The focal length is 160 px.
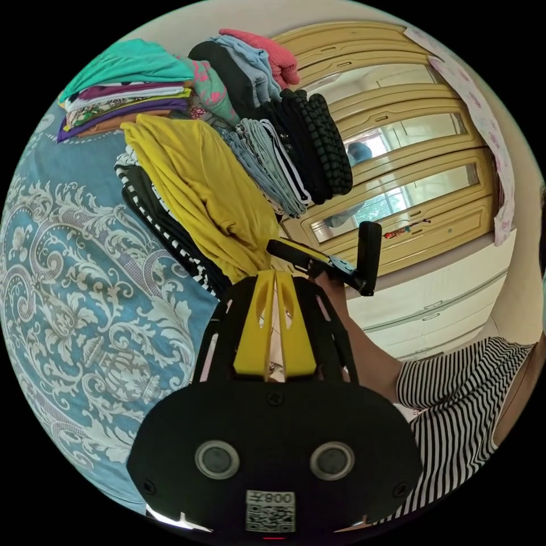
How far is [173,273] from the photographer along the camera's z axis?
324 millimetres

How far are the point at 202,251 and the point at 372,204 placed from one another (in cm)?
150.0

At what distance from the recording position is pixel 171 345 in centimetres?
26.9

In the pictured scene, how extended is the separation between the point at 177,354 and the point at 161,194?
1.093 feet

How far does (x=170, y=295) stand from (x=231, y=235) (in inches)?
7.86

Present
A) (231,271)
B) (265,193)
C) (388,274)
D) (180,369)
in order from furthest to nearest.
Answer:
(388,274) → (265,193) → (231,271) → (180,369)

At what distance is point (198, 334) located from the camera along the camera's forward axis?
33.2cm

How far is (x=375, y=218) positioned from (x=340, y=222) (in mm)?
342

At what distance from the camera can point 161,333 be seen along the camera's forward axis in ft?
0.85

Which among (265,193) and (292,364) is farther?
(265,193)

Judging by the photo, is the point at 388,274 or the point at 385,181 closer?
the point at 385,181

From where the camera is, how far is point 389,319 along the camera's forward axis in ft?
6.57

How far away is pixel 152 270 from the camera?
285 mm

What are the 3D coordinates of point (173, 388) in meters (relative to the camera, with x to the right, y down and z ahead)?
(-0.205, 0.225, 0.237)

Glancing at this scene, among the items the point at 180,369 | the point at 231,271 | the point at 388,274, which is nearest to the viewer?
the point at 180,369

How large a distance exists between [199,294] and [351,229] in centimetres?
155.1

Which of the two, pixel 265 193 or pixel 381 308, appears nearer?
pixel 265 193

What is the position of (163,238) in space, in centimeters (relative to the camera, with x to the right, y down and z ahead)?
(-25.8, -9.1, 31.2)

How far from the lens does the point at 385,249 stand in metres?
1.38

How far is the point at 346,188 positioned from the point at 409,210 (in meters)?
1.01

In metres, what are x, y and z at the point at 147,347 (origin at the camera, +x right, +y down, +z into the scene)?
(-0.242, 0.132, 0.227)

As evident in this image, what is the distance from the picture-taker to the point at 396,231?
1.21 m

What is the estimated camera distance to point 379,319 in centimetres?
207.4
